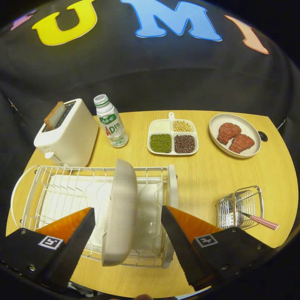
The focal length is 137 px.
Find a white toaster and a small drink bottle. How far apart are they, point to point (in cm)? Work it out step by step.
White toaster: pixel (68, 133), depth ≈ 31.7 cm
Small drink bottle: pixel (111, 121), depth ≈ 34.5 cm
Gap across the image ≈ 11.4 cm
Depth gap = 34.5 − 31.7 = 2.8 cm
Straight-line distance = √(gap across the image² + depth gap²) = √(11.4² + 2.8²) = 11.7 cm
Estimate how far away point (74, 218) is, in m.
0.111
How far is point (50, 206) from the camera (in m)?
0.334
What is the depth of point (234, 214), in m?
0.164
